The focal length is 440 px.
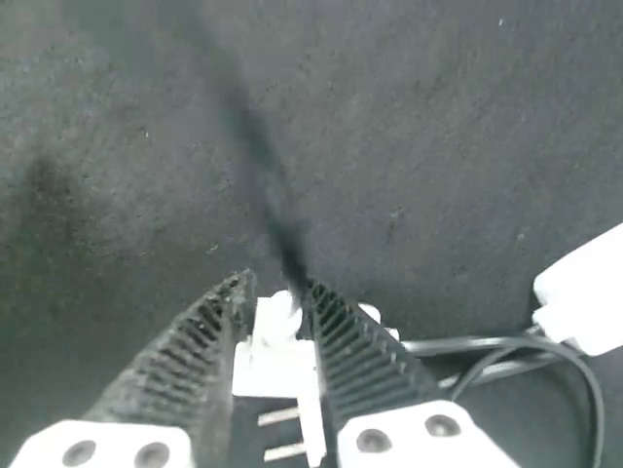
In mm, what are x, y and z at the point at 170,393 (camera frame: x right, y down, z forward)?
(-26, 32, 86)

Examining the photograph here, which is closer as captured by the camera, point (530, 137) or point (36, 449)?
point (36, 449)

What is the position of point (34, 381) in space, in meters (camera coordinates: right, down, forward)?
(-0.095, 0.054, 0.155)

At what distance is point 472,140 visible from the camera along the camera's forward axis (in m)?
0.160

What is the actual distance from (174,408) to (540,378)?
0.458 ft

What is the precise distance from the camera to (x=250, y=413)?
15.9cm

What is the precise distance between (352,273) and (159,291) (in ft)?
0.226

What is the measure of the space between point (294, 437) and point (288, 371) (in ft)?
0.109

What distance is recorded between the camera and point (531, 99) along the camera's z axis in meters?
0.160

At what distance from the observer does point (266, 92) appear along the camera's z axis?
0.511 ft

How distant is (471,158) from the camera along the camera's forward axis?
0.160 meters

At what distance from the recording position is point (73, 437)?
73 millimetres

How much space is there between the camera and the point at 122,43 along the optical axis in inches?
6.02

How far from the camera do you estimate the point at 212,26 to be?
0.154 metres

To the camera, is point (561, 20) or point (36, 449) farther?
point (561, 20)

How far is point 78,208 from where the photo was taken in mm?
154

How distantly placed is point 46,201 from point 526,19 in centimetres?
18.1

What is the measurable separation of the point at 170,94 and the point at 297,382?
0.107 metres

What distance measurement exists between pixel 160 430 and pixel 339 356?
3.9 cm

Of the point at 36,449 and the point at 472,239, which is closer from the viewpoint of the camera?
the point at 36,449

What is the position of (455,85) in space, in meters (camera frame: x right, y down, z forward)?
(0.053, -0.051, 0.159)
